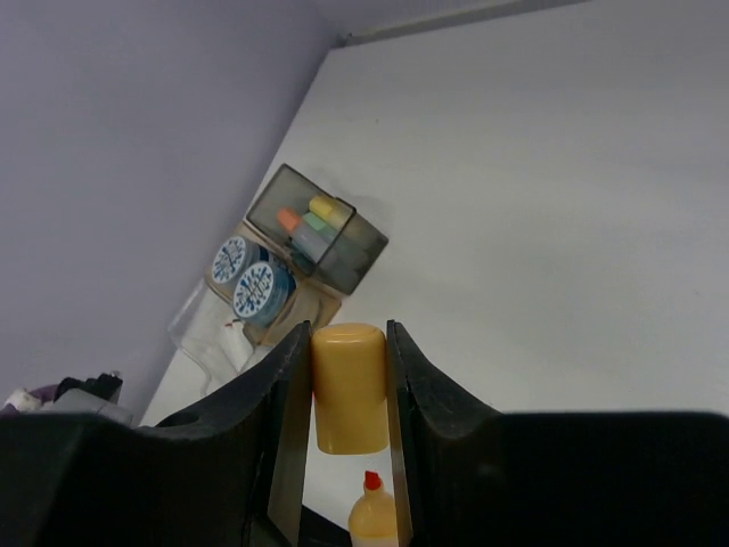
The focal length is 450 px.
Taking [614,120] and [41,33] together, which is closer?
[614,120]

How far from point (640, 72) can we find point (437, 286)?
248 mm

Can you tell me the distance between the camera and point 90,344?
1.879 ft

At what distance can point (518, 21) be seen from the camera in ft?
1.59

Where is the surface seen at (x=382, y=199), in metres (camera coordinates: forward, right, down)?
(0.499, 0.017, -0.085)

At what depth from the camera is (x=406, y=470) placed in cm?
7.1

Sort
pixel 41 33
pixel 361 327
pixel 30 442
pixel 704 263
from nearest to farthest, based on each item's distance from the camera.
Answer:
pixel 30 442 < pixel 361 327 < pixel 704 263 < pixel 41 33

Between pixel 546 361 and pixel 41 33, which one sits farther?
pixel 41 33

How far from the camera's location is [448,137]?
1.568 ft

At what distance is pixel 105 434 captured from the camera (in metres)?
0.04

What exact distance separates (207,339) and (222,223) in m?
0.18

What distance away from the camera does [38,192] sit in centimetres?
50.3

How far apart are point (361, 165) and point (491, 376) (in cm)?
30.6

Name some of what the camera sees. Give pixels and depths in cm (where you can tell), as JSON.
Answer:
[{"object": "yellow-orange cap", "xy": [349, 388], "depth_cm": 13.7}, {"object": "clear tray", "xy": [205, 339]}, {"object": "grey box", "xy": [321, 231], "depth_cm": 50.3}]

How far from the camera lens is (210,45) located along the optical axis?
1.971 feet

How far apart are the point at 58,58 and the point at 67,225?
0.604ft

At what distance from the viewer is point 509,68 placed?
1.526 feet

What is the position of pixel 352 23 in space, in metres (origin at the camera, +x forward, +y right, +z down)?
(0.687, -0.022, -0.390)
